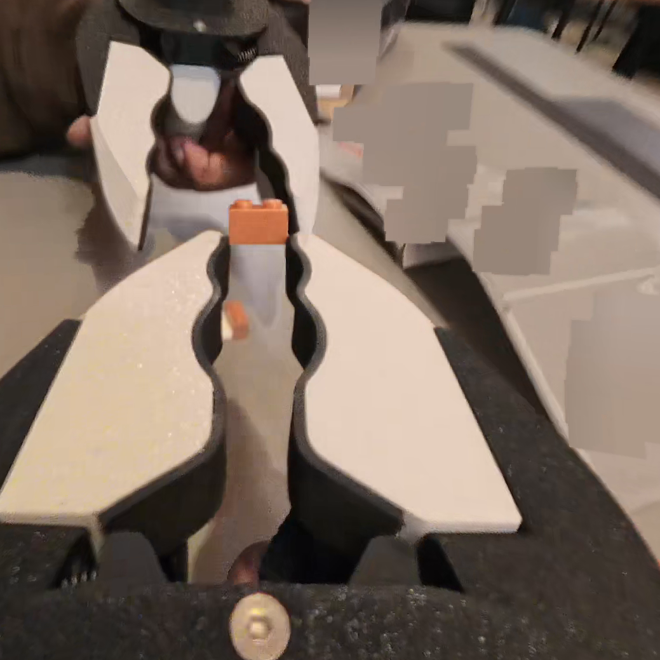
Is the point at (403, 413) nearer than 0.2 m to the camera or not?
yes
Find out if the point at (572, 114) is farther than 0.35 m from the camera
yes
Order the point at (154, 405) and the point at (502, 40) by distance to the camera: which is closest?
the point at (154, 405)
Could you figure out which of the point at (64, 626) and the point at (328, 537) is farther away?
the point at (328, 537)
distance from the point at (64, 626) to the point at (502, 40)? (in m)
0.866 m
